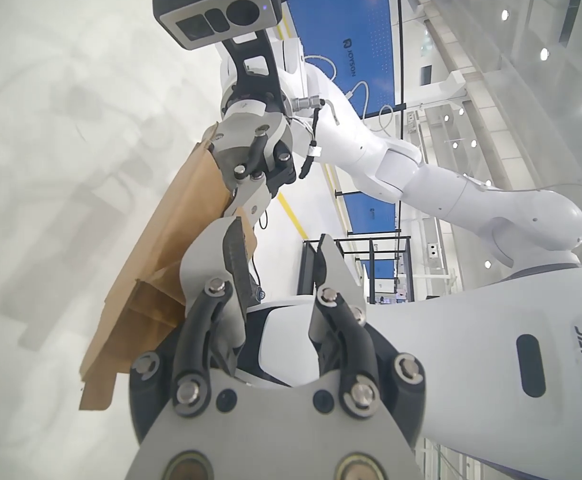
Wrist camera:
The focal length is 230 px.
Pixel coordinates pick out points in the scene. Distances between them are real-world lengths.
Q1. distance between the point at (498, 244) and the point at (291, 33)?
A1. 3.06 m

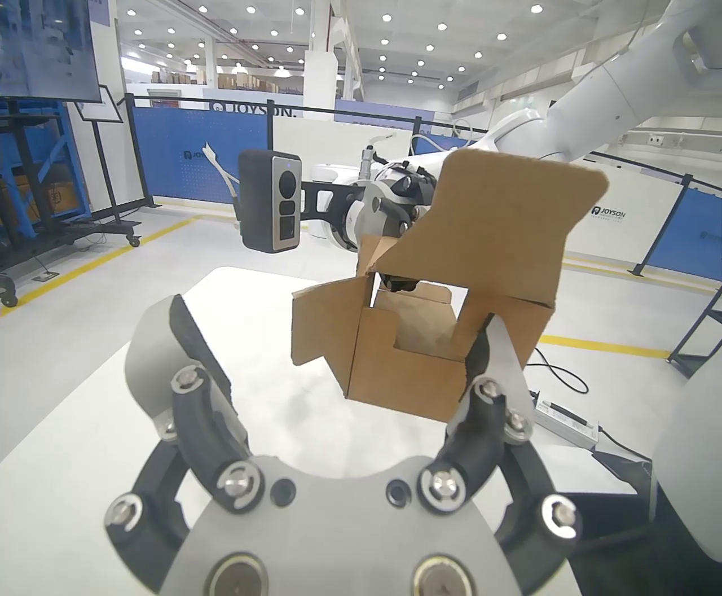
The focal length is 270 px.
Q2. distance between the point at (481, 426) and the point at (264, 386)?
A2. 0.36 m

